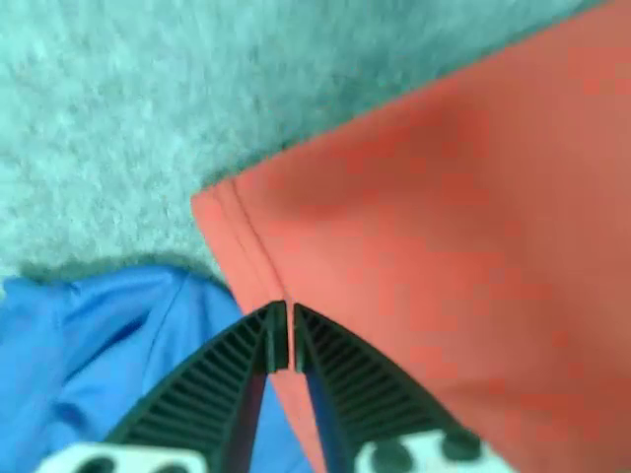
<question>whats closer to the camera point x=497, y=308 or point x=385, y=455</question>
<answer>point x=385, y=455</answer>
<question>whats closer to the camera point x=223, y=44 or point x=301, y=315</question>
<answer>point x=301, y=315</answer>
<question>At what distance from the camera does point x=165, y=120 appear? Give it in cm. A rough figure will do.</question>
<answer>17</answer>
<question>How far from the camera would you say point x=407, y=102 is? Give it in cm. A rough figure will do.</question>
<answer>16</answer>
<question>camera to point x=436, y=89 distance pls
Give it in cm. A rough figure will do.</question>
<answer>16</answer>
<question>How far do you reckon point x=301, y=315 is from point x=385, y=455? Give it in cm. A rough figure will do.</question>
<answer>5</answer>
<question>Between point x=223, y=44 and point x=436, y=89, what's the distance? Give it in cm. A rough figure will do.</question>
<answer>8</answer>
